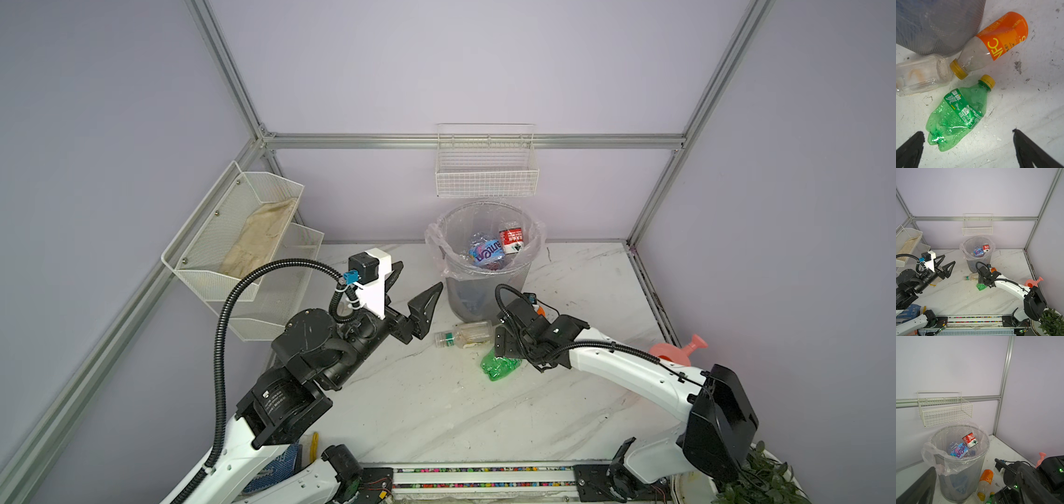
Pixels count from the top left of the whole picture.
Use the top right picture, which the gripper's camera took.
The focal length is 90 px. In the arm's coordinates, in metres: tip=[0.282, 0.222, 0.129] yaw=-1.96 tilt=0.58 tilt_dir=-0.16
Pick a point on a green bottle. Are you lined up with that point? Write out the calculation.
Green bottle: pixel (956, 115)
Spot straight below the gripper: (972, 116)
Gap right in the picture ≈ -0.027 m
Gap up in the picture ≈ 0.001 m
Picture right, in the arm's axes = (cos(yaw), sin(yaw)) = (cos(-1.96), sin(-1.96)) = (-0.379, -0.925)
Picture up, in the arm's axes = (-sin(yaw), cos(yaw)) = (0.925, -0.379)
Move = gap right × picture right + gap up × picture up = -0.027 × (-0.379, -0.925) + 0.001 × (0.925, -0.379) = (0.011, 0.025) m
Goal = tip + move = (0.282, 0.222) + (0.011, 0.025) = (0.293, 0.247) m
Distance to move = √(0.011² + 0.025²) = 0.027 m
Lined up (within 0.02 m)? 0.027 ≥ 0.02, so no
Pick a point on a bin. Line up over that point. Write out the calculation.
Bin: pixel (915, 26)
Spot straight below the gripper: (972, 116)
Gap right in the picture ≈ -0.058 m
Gap up in the picture ≈ 0.110 m
Picture right, in the arm's axes = (cos(yaw), sin(yaw)) = (cos(-1.96), sin(-1.96)) = (-0.379, -0.925)
Picture up, in the arm's axes = (-sin(yaw), cos(yaw)) = (0.925, -0.379)
Move = gap right × picture right + gap up × picture up = -0.058 × (-0.379, -0.925) + 0.110 × (0.925, -0.379) = (0.124, 0.012) m
Goal = tip + move = (0.282, 0.222) + (0.124, 0.012) = (0.406, 0.234) m
Distance to move = √(0.124² + 0.012²) = 0.125 m
Already lined up (within 0.02 m)? 0.125 ≥ 0.02, so no
